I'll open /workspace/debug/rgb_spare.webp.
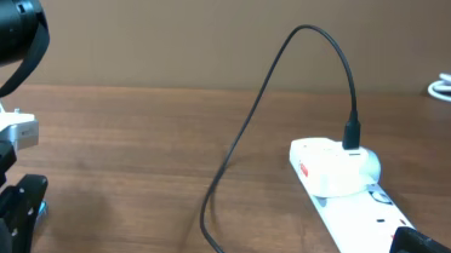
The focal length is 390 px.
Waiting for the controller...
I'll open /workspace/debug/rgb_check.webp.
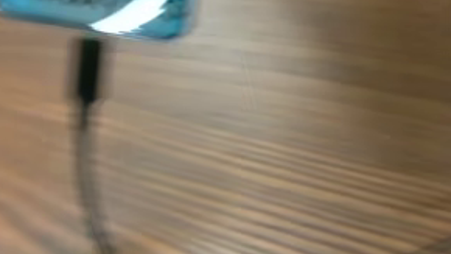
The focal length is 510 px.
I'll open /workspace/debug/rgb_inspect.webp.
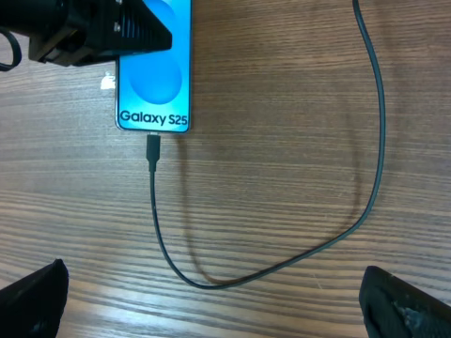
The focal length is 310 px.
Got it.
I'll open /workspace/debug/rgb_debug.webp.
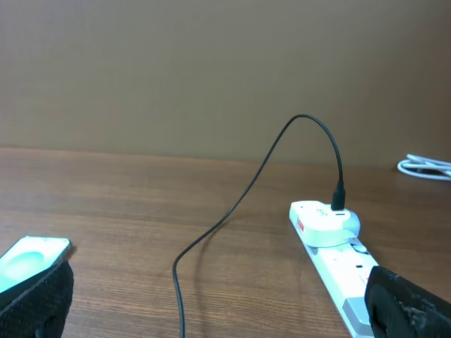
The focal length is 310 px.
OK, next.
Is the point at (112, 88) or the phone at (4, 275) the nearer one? phone at (4, 275)
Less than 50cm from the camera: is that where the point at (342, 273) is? Yes.
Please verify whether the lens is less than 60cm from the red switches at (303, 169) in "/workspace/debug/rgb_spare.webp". Yes.
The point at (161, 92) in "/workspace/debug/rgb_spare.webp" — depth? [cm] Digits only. 62.7
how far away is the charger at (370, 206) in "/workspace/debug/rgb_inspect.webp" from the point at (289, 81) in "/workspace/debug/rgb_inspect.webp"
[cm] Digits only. 12.9
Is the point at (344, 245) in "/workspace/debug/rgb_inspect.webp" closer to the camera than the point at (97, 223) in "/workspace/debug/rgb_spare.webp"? Yes.
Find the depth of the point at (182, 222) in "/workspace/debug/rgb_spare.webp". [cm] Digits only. 37.1
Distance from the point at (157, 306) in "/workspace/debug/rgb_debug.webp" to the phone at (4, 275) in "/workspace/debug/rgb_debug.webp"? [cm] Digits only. 17.2
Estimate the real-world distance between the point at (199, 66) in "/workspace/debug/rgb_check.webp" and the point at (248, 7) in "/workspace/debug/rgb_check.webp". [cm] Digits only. 5.7
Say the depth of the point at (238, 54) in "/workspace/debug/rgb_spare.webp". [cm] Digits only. 62.8
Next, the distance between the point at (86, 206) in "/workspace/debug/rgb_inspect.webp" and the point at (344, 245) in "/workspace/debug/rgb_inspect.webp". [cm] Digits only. 26.6
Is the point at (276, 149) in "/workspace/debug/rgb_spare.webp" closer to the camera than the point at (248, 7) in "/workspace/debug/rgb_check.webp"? No.
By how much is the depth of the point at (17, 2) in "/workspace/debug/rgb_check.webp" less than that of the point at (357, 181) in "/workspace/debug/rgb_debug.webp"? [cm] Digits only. 40.4
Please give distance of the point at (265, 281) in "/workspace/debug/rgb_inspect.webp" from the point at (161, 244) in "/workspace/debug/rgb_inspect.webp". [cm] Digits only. 10.8
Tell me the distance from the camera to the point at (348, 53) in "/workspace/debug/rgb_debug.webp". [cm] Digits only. 55.5
